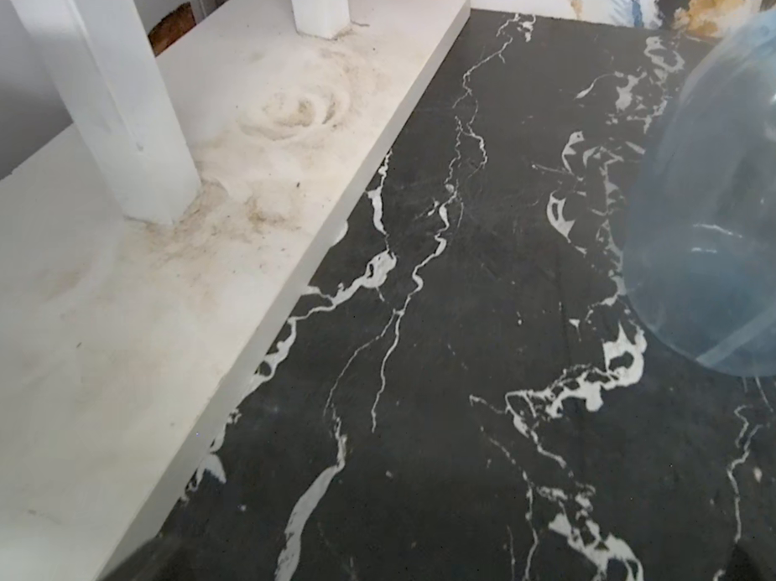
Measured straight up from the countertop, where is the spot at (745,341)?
~2.5 centimetres
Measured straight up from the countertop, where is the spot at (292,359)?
~0.0 centimetres
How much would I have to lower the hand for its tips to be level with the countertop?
~7.6 centimetres
